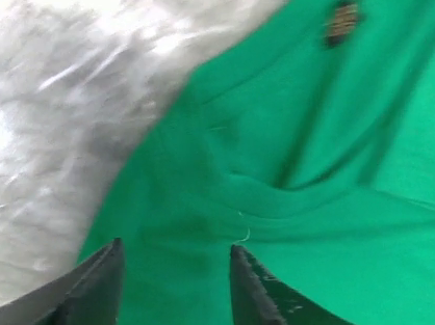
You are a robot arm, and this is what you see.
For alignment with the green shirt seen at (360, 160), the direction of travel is right.
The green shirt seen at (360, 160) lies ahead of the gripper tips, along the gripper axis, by 58 millimeters.
